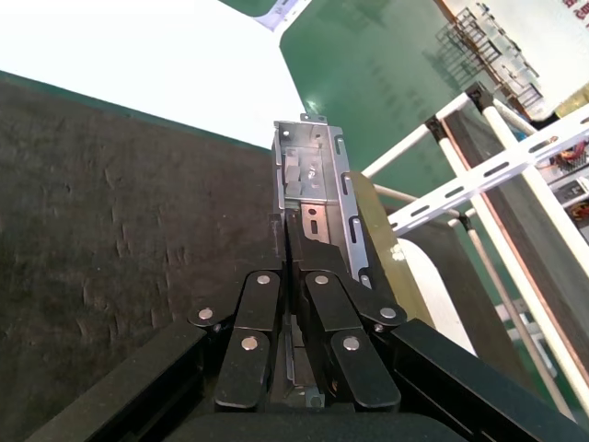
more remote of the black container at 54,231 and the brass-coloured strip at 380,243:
The brass-coloured strip
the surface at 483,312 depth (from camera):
1.404 metres
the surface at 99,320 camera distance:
0.182 metres
